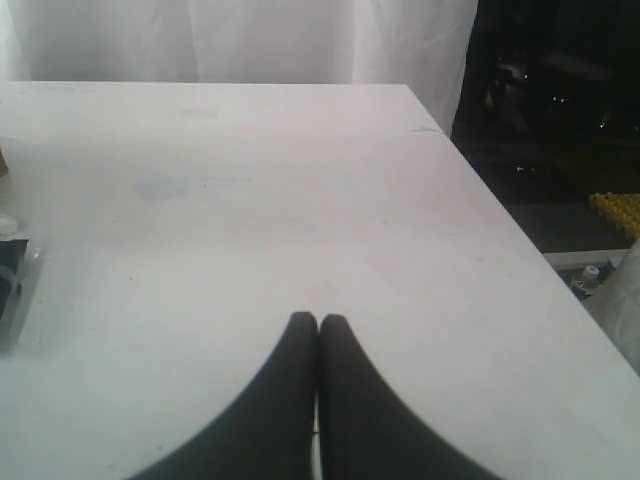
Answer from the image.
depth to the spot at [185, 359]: 317mm.
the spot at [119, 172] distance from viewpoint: 503mm.
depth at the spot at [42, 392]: 294mm.
